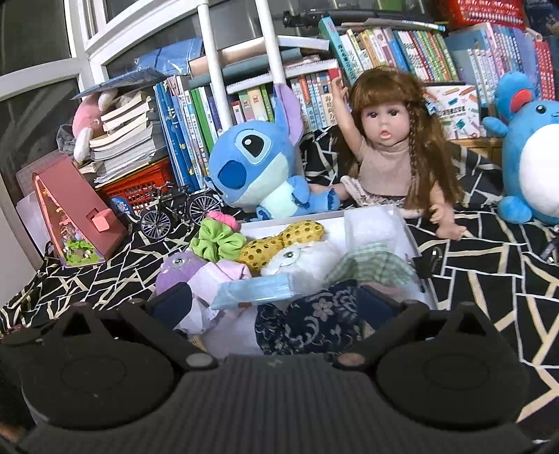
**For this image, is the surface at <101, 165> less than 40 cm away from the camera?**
no

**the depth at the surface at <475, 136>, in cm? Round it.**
35 cm

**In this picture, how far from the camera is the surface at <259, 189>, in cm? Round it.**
37 cm

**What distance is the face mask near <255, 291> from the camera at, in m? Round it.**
0.23 m

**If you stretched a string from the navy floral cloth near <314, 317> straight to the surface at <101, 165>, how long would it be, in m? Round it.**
0.56 m

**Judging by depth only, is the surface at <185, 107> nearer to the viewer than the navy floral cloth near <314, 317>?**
no

